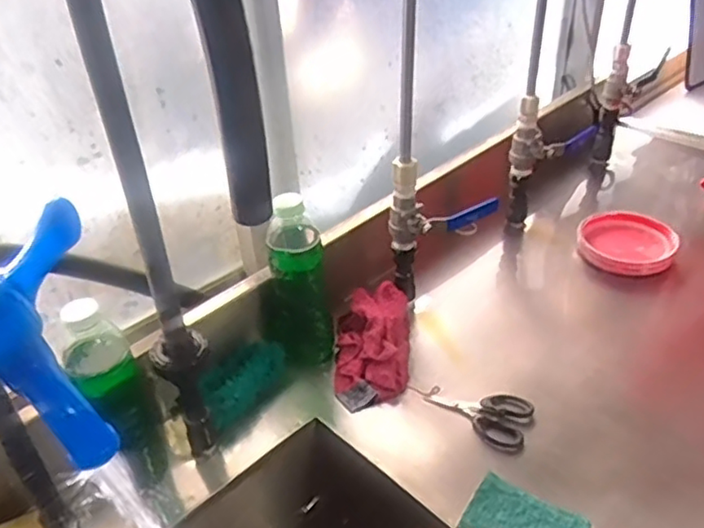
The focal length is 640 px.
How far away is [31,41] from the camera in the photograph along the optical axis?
57.2cm

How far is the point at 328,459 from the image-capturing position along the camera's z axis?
2.609 feet

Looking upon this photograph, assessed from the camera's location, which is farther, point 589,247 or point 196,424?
point 589,247

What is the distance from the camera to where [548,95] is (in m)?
1.166

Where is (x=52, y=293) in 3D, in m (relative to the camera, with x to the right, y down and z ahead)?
(-0.333, 0.033, 0.689)

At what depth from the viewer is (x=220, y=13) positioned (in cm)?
25.5

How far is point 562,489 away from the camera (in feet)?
1.993

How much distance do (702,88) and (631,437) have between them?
3.161 ft

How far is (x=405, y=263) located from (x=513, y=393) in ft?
0.637

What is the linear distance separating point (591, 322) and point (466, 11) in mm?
470

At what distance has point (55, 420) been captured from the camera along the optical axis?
0.250 m

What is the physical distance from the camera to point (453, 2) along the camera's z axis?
0.909m

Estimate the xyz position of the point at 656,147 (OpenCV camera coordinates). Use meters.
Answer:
(0.536, -0.207, 1.159)

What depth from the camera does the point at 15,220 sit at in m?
0.619

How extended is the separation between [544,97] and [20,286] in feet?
3.604

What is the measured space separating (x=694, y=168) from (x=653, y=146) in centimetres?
7.6

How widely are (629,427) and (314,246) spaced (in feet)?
1.204

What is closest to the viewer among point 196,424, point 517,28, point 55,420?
point 55,420

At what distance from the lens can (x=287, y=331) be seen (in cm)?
74.5

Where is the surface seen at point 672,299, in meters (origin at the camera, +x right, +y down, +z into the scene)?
(0.410, 0.046, 0.844)

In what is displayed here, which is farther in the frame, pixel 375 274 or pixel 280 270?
pixel 375 274

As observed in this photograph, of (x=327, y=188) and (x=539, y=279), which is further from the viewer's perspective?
(x=539, y=279)

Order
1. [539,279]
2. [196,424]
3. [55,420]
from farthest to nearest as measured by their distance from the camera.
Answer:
[539,279]
[196,424]
[55,420]
